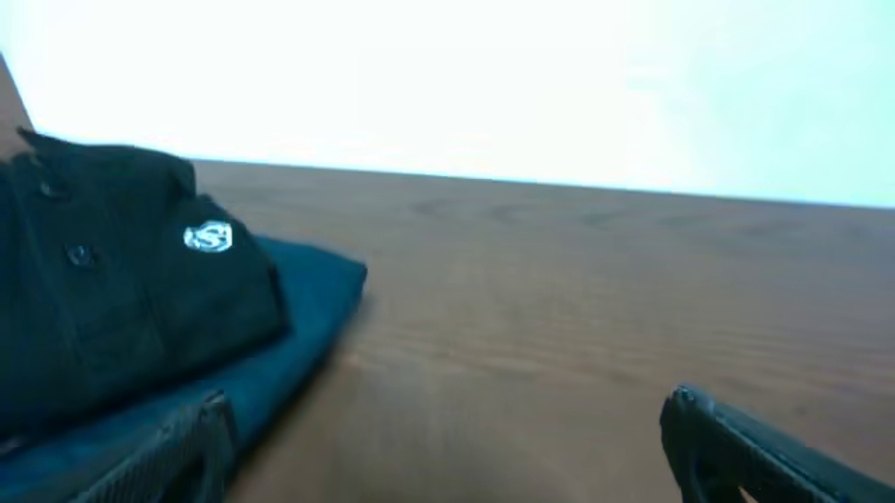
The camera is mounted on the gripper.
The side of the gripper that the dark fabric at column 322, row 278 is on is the left.
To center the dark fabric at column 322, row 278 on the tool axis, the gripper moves 8.5 centimetres left and 7.6 centimetres down.
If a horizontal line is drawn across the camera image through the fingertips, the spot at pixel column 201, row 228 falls above it.
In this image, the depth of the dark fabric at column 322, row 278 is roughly 30.2 centimetres.
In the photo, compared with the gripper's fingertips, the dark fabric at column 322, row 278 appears higher.
